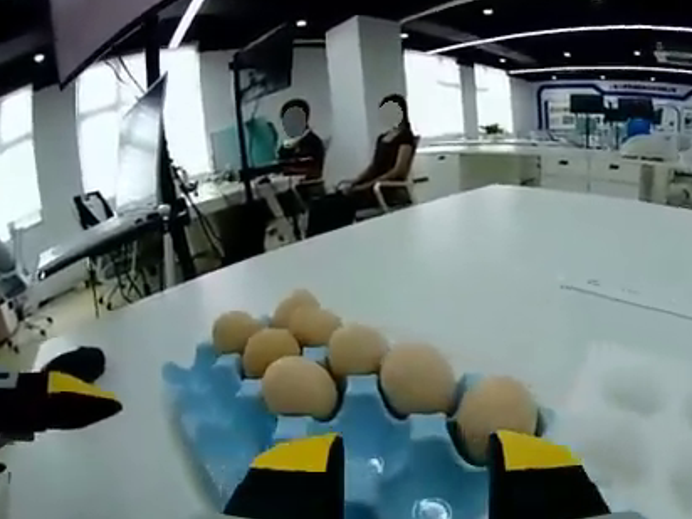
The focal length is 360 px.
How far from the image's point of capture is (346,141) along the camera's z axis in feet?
14.577

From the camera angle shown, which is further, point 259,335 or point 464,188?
point 464,188

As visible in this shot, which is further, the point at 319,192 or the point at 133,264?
the point at 319,192

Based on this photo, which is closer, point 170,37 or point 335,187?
point 335,187

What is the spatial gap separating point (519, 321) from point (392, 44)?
4.811 metres

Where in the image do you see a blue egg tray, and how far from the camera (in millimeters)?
[234, 417], 192 millimeters

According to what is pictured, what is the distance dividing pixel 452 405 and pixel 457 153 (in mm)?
3112

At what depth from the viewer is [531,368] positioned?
0.227 metres

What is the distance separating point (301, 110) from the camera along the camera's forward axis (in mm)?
2637

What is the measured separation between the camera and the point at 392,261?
49.6 cm

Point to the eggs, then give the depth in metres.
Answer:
[393,378], 0.183 metres

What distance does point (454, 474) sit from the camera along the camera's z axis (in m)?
0.136

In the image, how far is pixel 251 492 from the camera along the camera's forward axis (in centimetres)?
6.6

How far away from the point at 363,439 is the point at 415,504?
49 mm

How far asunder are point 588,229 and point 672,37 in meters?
6.184

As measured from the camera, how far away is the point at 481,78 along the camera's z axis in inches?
222.16

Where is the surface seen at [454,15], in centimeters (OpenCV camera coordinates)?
(138.1, -359.5, 411.1)

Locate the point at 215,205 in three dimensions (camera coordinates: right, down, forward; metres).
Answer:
(-0.768, -0.310, 1.961)

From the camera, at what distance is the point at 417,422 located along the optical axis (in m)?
0.159
